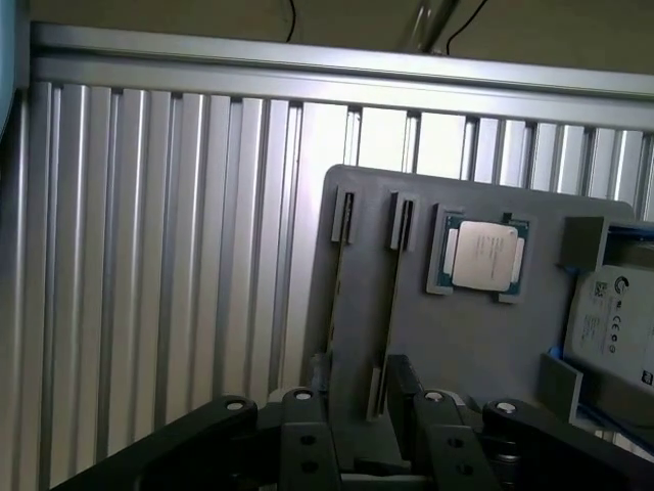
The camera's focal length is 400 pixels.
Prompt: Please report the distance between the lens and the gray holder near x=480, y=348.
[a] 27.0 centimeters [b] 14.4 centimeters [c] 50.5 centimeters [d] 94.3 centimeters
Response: a

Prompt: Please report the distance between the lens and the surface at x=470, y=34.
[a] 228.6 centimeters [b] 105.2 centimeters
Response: b

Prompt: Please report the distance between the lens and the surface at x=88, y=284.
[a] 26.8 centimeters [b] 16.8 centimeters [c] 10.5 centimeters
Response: a

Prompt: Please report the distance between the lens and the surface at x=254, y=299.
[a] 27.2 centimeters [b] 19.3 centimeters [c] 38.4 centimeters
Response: a

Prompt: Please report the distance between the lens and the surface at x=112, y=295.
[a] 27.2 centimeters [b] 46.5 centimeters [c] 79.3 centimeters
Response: a

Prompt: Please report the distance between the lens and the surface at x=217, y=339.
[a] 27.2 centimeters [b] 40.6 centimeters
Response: a

